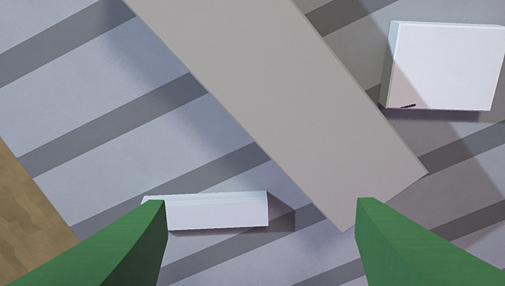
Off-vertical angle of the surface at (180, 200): 0°
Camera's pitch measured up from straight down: 22°
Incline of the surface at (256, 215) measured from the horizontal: 0°
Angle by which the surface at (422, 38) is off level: 0°
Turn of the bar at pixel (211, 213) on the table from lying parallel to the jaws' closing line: 1°
